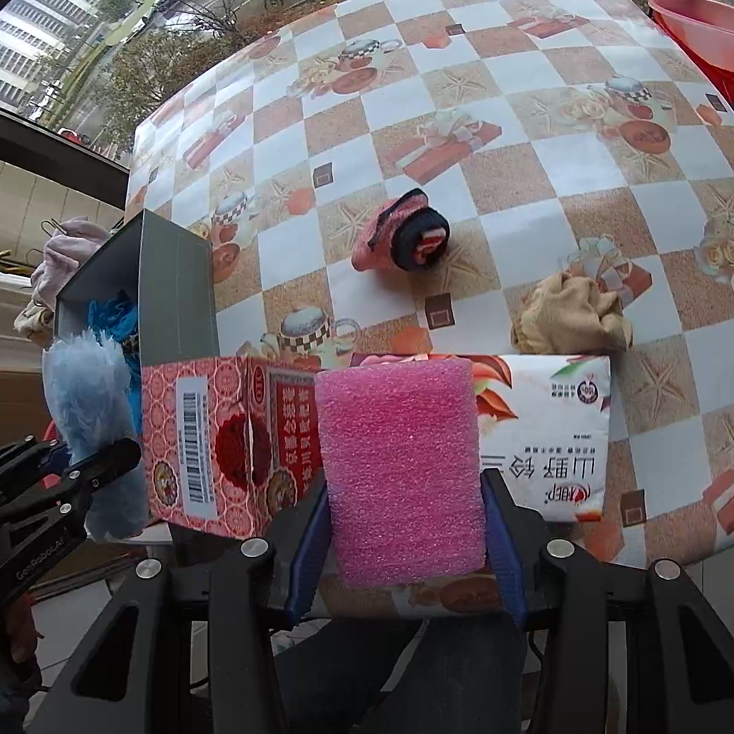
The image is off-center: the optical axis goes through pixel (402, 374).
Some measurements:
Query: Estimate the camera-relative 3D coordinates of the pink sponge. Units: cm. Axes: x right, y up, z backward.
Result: (-0.3, -1.3, -10.9)
